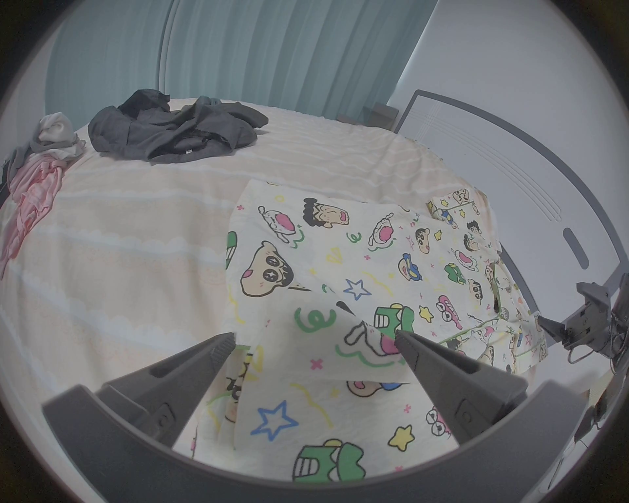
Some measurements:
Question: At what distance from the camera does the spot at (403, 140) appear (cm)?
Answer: 54.9

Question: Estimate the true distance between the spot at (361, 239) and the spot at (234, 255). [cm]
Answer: 14.7

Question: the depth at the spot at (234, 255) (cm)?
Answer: 13.9

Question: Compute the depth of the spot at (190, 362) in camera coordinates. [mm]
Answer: 51

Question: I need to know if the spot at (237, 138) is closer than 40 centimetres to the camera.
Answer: yep

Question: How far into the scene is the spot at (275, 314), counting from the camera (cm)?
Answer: 9.7

